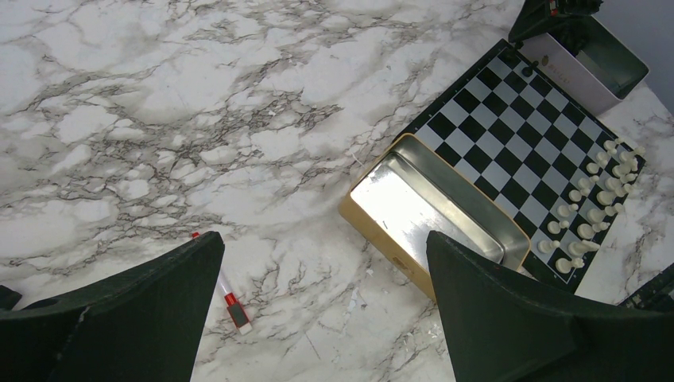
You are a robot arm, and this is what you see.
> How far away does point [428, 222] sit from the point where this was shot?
41.3 cm.
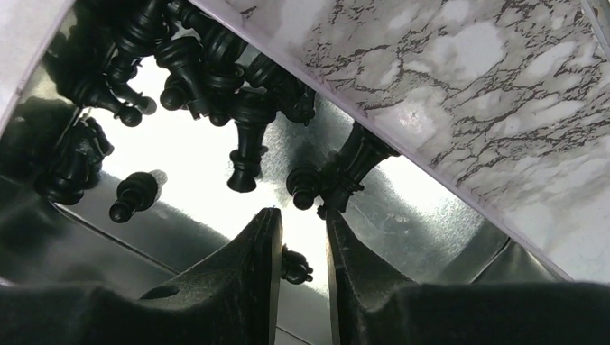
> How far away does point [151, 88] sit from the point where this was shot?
15.9 cm.
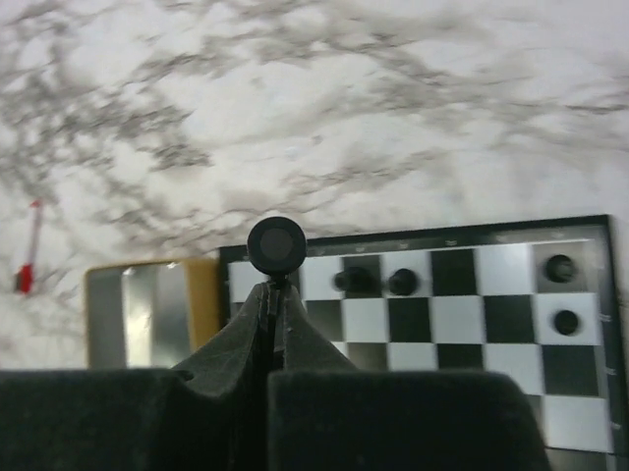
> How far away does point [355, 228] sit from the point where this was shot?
33.6 cm.
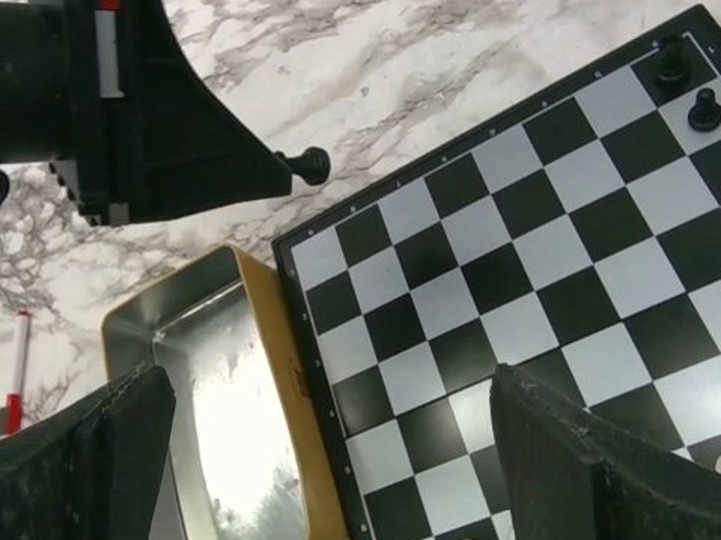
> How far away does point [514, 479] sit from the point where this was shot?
12.6 cm.
